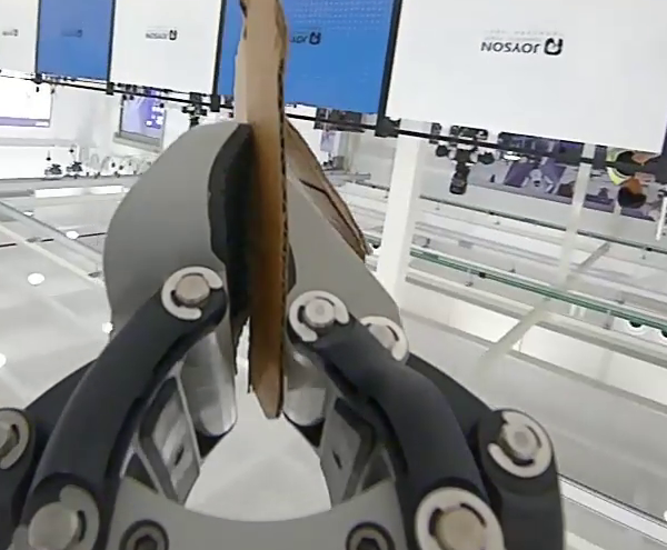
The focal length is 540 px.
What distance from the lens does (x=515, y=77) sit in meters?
2.550

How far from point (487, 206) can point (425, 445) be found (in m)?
6.690

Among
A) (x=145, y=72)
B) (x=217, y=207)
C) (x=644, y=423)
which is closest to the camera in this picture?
(x=217, y=207)

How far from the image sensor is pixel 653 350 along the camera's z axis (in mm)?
5871

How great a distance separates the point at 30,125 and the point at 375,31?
6.360 m

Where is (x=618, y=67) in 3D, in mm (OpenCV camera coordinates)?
(1223, -884, 2301)

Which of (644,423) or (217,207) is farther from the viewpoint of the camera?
(644,423)

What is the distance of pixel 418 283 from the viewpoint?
21.555 feet

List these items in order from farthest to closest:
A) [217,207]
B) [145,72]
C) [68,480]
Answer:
[145,72] > [217,207] > [68,480]

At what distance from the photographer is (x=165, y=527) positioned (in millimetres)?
65

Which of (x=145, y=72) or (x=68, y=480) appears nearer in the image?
(x=68, y=480)

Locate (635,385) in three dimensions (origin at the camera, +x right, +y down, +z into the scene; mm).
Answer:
(3054, 1090, 6034)

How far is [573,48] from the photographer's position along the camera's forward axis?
2.382 m

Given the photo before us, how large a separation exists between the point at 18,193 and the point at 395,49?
6487mm

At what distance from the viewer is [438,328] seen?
645.7cm

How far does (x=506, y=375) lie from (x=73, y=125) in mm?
6578

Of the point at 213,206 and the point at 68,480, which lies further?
the point at 213,206

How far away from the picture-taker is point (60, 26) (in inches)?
174.93

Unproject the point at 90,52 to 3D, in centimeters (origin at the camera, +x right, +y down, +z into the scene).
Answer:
(-218.0, -197.9, 431.6)

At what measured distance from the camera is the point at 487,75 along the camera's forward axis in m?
2.623

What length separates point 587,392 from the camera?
6.171 m

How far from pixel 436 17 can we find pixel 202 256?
2.977 metres

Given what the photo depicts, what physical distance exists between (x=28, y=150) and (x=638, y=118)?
7.637 meters
